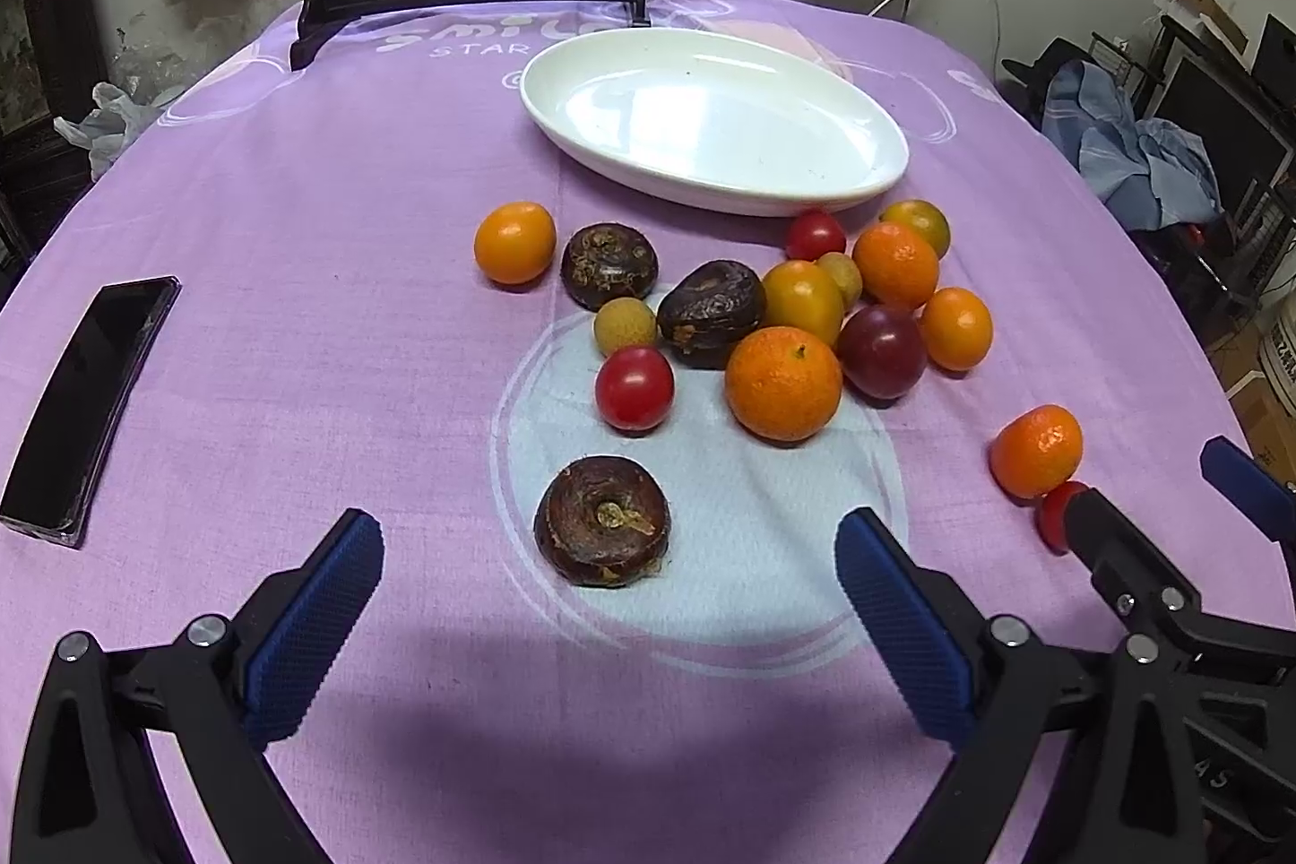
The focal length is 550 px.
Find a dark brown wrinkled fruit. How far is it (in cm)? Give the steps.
Pixel: (603, 517)
Edge pixels: (534, 522), (669, 522)
Size in pixels = 669 − 534 = 135 px
Physical size ≈ 4.1 cm
Distance = focal length × physical size / size in pixels = 550 × 4.1 / 135 = 16.7 cm
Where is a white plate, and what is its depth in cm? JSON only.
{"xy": [687, 116], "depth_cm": 35.0}
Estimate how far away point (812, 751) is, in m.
0.130
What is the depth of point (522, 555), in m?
0.171
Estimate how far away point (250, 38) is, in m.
0.944
